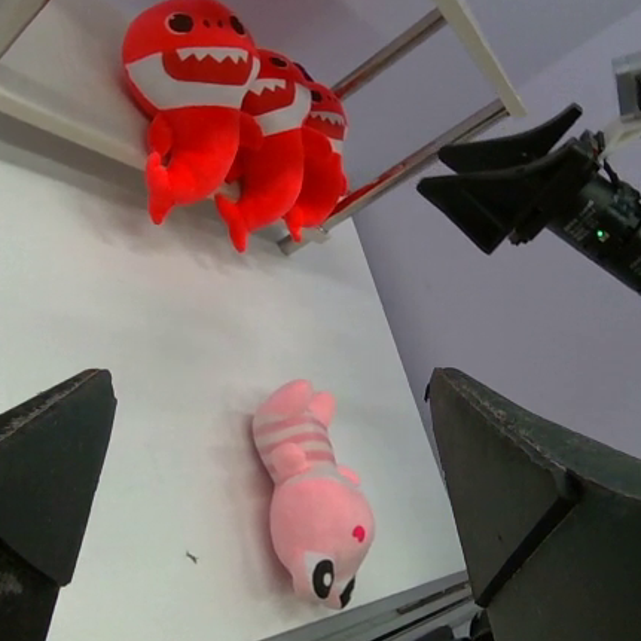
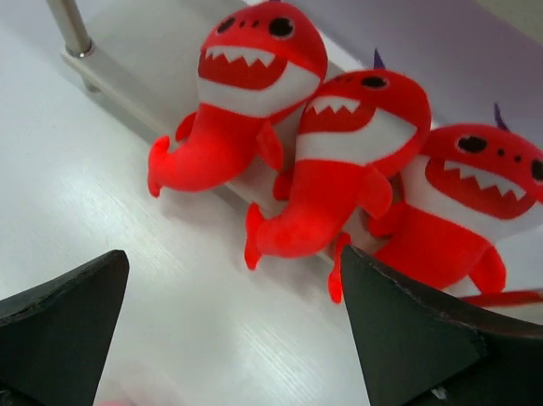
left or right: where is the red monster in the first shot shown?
left

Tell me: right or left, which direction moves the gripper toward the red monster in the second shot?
right

